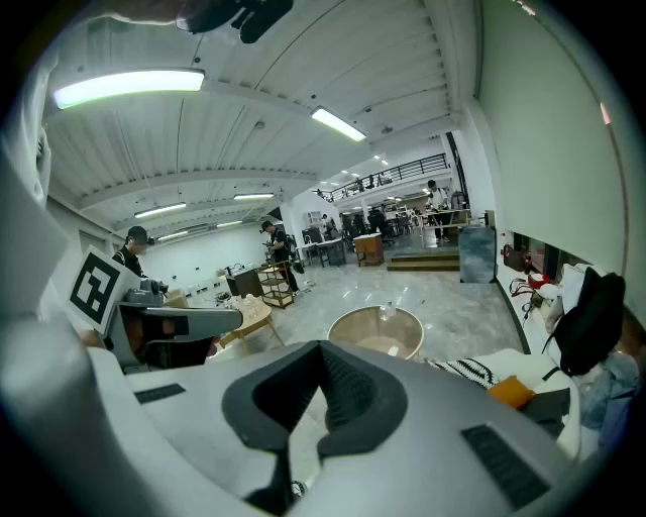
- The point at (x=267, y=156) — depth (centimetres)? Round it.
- ~253 cm.
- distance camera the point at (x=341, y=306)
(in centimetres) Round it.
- ~218 cm.
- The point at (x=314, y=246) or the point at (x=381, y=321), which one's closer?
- The point at (x=381, y=321).
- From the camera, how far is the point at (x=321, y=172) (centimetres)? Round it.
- ~408 cm.
